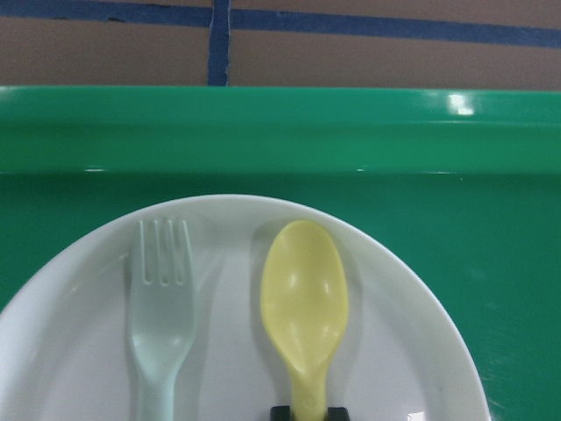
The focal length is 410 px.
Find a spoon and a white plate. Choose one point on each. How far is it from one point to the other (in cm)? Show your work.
Spoon: at (304, 302), depth ≈ 15.2 cm
White plate: at (401, 367), depth ≈ 15.7 cm
Difference in the image plane ≈ 4.6 cm
Depth difference = 15.7 - 15.2 = 0.5 cm
Distance = sqrt(difference in the image plane^2 + depth difference^2) = sqrt(4.6^2 + 0.5^2) = 4.6 cm
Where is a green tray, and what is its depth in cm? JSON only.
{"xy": [447, 174], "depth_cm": 17.8}
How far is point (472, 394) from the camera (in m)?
0.144
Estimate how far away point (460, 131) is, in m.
0.153
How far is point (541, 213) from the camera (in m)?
0.178
